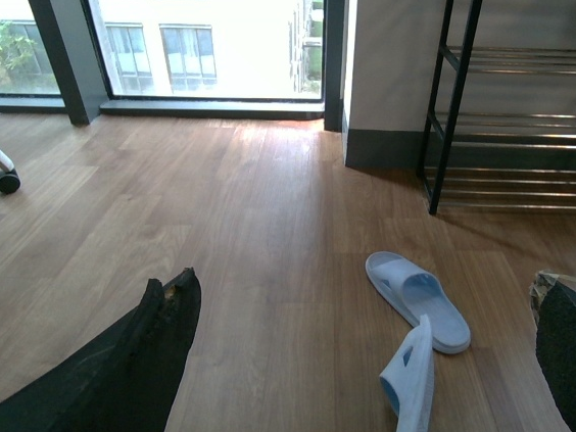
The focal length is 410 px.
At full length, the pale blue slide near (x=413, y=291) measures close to 241 mm.
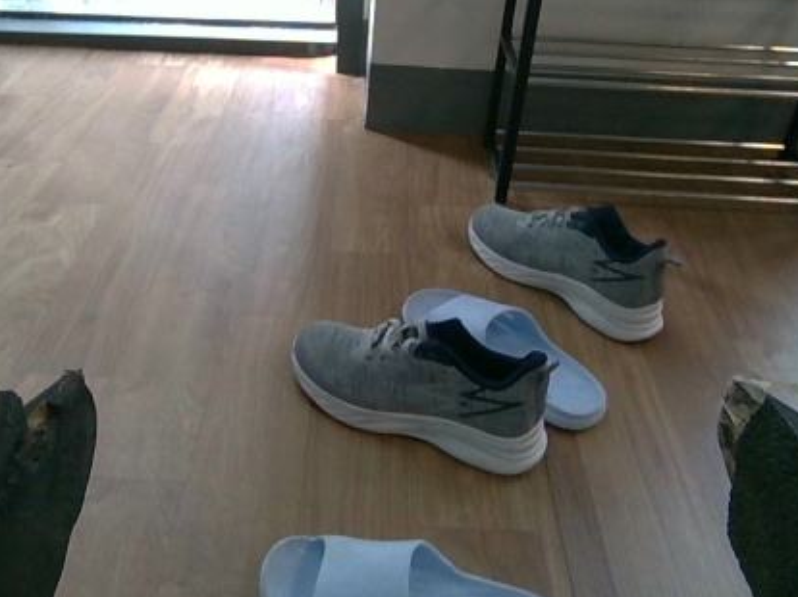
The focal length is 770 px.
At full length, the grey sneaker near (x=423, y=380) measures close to 244 mm.
